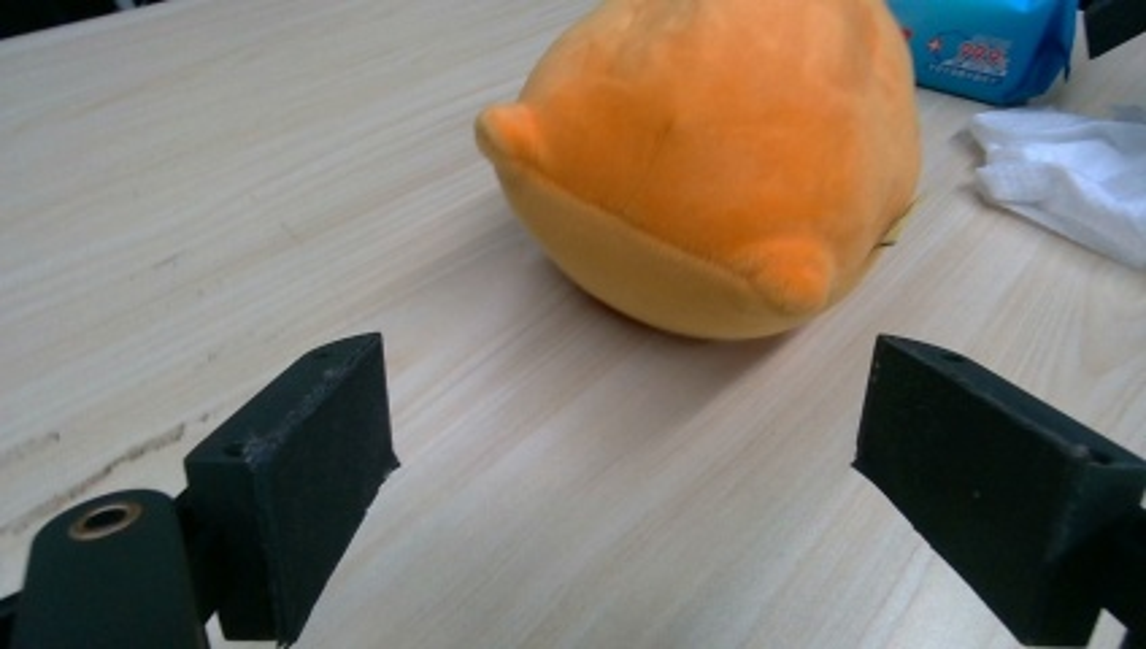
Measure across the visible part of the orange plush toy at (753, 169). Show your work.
Actual size ≈ 12.4 cm
Edges: (495, 169), (917, 169)
Size in the image = 917 − 495 = 422 px
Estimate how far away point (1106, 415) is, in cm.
19.6
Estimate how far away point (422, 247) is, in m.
0.24
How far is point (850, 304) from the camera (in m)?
0.23
